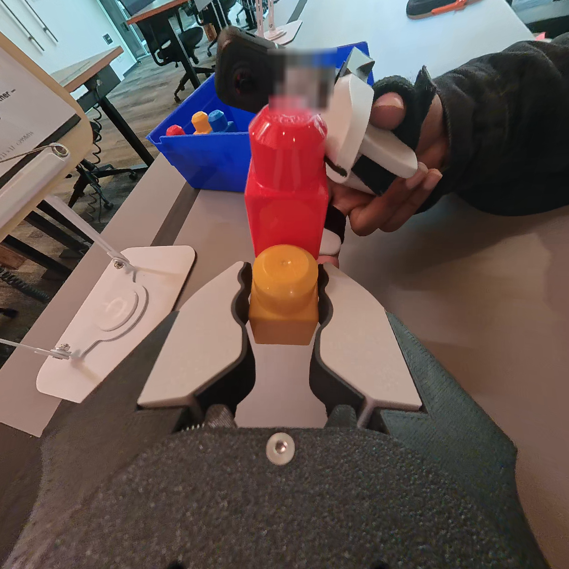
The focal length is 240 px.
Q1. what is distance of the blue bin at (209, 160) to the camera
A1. The blue bin at (209, 160) sits about 35.5 cm away.

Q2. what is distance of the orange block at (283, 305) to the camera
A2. The orange block at (283, 305) sits about 9.7 cm away.

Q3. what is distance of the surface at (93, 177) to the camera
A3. The surface at (93, 177) sits about 203.5 cm away.

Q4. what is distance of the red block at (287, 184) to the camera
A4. The red block at (287, 184) sits about 8.7 cm away.

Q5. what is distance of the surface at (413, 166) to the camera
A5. The surface at (413, 166) sits about 11.3 cm away.

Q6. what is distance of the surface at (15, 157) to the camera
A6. The surface at (15, 157) sits about 21.2 cm away.

